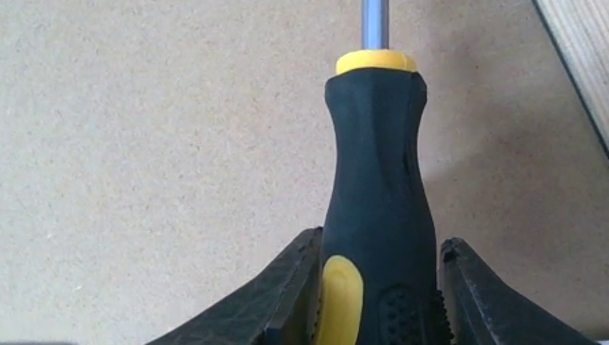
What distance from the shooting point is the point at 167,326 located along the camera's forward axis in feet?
0.677

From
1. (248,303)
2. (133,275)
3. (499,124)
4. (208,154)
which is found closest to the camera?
(248,303)

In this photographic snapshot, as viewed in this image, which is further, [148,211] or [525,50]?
[148,211]

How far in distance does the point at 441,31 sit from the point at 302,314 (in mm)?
82

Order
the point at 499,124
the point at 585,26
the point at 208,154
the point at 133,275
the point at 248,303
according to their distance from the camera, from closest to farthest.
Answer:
the point at 248,303, the point at 585,26, the point at 499,124, the point at 208,154, the point at 133,275

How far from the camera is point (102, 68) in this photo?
201 millimetres

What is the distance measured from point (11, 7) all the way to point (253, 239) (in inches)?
4.56

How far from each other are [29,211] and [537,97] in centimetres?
18.1

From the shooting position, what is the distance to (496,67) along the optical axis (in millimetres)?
144

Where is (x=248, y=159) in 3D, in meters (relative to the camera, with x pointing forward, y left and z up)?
(0.181, 0.016, 0.004)

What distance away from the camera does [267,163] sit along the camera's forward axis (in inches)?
7.02

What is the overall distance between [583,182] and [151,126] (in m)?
0.131

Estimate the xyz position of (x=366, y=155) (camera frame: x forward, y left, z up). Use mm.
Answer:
(112, -12, 3)

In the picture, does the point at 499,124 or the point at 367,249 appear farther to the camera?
the point at 499,124

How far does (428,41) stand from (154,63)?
88 millimetres

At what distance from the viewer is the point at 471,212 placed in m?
0.153

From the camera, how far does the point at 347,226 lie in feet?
0.358

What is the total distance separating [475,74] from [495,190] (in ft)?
0.101

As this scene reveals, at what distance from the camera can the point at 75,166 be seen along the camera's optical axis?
213 millimetres

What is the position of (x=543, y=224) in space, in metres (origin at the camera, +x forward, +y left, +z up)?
(0.144, -0.062, -0.014)

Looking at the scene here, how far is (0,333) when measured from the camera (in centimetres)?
24.6

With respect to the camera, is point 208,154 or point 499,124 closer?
point 499,124

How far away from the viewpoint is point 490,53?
0.144 metres
